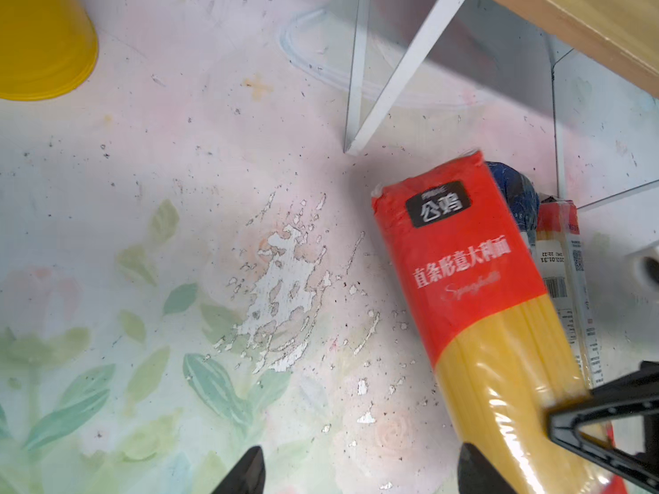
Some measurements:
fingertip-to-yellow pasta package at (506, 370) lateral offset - Right 8.4cm
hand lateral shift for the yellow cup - Left 19.2cm
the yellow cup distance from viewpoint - 16.9cm
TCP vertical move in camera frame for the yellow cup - Up
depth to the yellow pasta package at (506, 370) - 17.4cm
